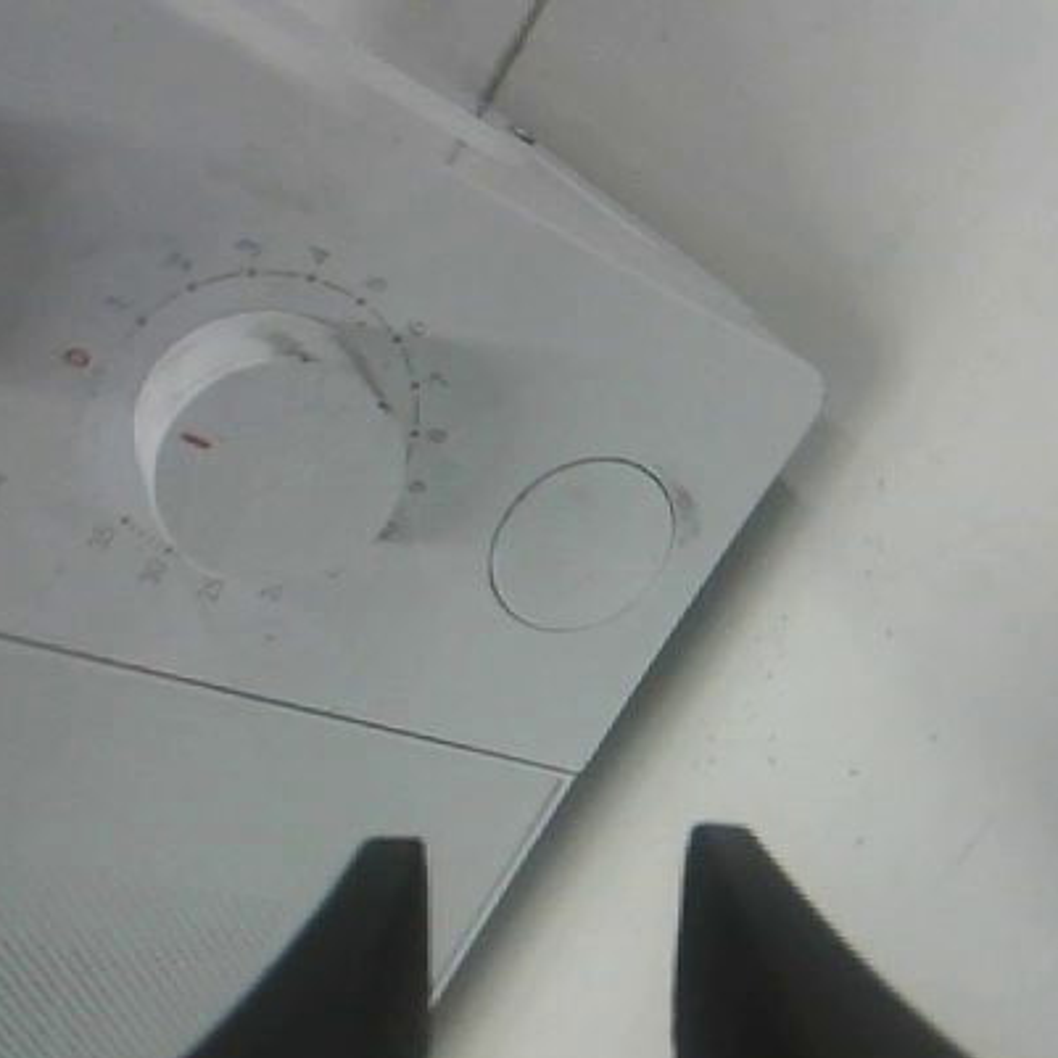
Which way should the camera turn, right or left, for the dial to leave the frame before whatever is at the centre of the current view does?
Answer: Right
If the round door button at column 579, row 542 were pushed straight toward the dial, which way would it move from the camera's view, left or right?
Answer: Left
